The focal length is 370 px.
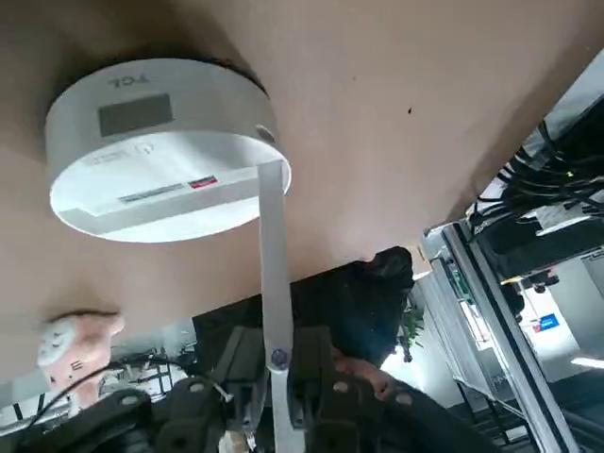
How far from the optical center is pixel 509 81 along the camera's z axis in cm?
26.1

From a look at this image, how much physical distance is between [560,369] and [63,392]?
19.601 ft

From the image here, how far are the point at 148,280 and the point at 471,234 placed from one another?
50.3 centimetres

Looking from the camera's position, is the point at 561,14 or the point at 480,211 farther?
the point at 480,211

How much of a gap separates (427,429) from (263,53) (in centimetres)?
16.2

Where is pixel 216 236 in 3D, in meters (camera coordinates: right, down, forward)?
(-0.086, 0.006, 0.357)

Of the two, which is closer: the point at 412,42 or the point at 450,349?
the point at 412,42

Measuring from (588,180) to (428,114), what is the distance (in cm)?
26.7

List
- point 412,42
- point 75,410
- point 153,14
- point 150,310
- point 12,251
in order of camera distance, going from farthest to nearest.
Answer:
point 150,310 → point 75,410 → point 12,251 → point 412,42 → point 153,14

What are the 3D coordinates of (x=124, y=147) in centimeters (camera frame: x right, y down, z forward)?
(-7.1, -3.3, 14.3)

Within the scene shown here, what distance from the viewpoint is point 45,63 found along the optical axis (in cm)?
14.1

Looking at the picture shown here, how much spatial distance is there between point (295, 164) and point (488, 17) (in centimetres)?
14.9

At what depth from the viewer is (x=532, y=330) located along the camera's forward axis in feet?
16.614

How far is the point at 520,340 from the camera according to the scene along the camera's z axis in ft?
1.817

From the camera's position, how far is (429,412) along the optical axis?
0.091 metres

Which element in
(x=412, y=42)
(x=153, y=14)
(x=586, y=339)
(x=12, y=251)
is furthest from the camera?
(x=586, y=339)

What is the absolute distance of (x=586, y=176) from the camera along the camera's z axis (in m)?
0.401

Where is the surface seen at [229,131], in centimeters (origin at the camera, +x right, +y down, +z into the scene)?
(-3.1, -4.1, 15.2)

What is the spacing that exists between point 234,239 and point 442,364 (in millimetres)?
5125

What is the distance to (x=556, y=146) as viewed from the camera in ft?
1.295

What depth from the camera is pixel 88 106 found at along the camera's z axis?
0.145 m

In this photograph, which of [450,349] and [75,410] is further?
[450,349]

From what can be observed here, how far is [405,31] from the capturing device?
0.186 meters
